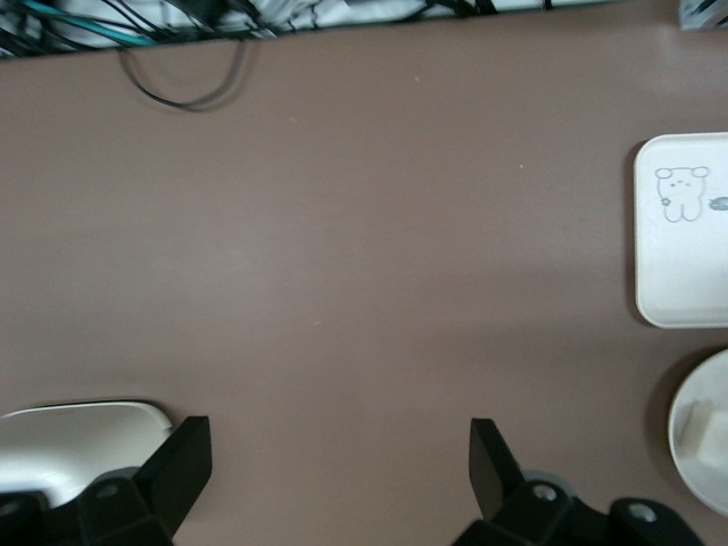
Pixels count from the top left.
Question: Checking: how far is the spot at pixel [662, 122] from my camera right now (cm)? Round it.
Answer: 51 centimeters

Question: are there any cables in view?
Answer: yes, along the top edge

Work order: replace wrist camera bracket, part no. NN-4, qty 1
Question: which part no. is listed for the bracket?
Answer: NN-4

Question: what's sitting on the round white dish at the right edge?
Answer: a pale, off-white block

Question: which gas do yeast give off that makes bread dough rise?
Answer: carbon dioxide

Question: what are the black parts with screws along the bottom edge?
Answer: the gripper's fingers

